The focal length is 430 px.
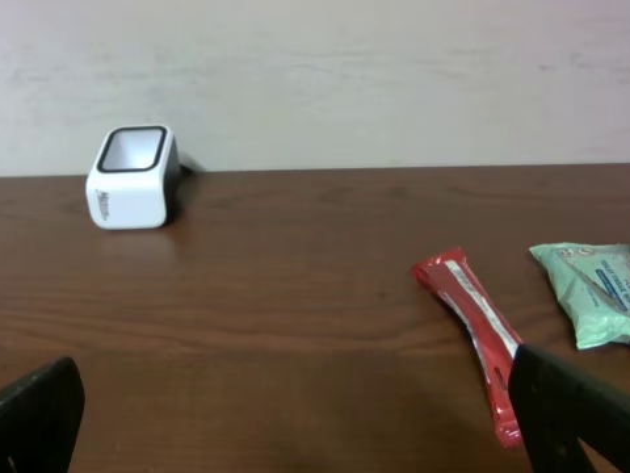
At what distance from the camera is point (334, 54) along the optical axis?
1.758ft

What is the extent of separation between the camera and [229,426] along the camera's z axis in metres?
0.271

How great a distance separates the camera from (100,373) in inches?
12.09

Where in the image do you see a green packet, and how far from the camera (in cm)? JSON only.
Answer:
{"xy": [605, 292], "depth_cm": 35.2}

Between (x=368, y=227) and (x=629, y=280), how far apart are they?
0.234m

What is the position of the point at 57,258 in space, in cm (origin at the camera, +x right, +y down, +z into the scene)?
(-27.7, 2.3, 43.7)

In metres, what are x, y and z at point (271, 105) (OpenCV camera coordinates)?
(-0.060, -0.175, 0.568)

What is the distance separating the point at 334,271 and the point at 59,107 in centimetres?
44.7

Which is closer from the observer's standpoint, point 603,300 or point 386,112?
point 603,300

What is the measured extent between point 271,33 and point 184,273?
31.5cm

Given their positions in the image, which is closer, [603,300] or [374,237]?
[603,300]

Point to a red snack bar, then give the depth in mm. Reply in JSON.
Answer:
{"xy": [474, 334], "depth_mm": 312}

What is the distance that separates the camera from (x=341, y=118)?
0.581 m

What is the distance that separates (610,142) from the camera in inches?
23.90

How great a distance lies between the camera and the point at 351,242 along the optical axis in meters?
0.456

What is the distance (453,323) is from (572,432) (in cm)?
27.9

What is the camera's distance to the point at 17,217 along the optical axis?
1.690 ft

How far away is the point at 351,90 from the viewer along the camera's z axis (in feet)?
1.837

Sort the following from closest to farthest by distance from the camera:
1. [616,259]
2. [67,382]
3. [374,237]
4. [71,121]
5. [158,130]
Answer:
[67,382], [616,259], [374,237], [158,130], [71,121]
